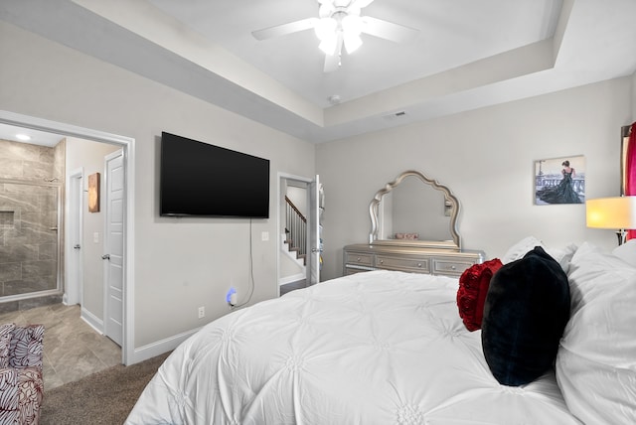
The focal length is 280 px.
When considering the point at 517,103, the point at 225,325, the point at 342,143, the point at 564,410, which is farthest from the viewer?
the point at 342,143

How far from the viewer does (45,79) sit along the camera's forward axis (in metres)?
2.03

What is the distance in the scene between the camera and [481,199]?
3234 millimetres

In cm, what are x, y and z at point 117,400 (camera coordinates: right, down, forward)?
(-139, 130, 195)

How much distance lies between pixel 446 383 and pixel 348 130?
355 cm

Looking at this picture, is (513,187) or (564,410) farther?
(513,187)

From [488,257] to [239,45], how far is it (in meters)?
3.38

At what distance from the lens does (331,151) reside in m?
4.48

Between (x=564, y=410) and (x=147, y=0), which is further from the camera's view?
(x=147, y=0)

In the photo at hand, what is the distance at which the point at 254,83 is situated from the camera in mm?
2857

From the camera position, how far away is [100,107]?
2.30 meters

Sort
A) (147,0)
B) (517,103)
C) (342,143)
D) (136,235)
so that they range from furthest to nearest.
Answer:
(342,143), (517,103), (136,235), (147,0)

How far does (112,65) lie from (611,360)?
3355 mm

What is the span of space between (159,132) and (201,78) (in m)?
0.65

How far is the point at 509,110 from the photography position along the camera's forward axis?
10.1ft

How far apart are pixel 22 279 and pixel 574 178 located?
7.12 meters

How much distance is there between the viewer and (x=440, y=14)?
6.96 ft

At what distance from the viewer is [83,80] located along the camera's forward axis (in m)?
2.21

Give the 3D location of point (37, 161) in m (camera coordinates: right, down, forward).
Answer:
(-4.36, -0.80, 4.38)

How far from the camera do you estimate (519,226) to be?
3.01 metres

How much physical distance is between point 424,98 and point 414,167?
915 mm

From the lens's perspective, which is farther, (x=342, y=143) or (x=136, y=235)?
(x=342, y=143)

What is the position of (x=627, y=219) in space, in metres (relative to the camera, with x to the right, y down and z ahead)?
(2.18, 0.05, 1.98)
